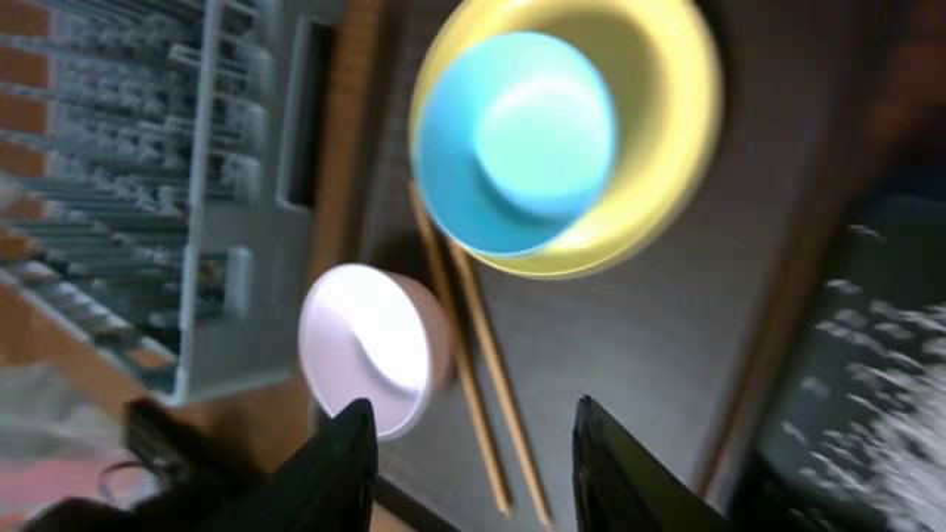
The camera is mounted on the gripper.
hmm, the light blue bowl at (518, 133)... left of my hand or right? It's right for the light blue bowl at (518, 133).
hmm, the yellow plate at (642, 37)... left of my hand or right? It's right for the yellow plate at (642, 37).
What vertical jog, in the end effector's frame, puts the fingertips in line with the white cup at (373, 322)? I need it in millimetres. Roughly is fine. The gripper's vertical error to the white cup at (373, 322), expressed in its own frame, is 127 mm down.
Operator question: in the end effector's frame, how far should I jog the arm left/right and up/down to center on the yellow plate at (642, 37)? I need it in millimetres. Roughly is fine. Move the gripper 93 mm to the right and 75 mm up.
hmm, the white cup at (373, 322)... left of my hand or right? It's left for the white cup at (373, 322).
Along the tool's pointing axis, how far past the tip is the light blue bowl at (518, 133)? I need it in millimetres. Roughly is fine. 239 mm or so.
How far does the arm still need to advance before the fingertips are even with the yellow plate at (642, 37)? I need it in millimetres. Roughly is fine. 217 mm in the pointing direction.
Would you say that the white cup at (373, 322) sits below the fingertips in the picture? No.
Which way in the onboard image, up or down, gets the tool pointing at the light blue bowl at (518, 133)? The gripper should go up.
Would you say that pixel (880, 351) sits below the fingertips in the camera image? No.
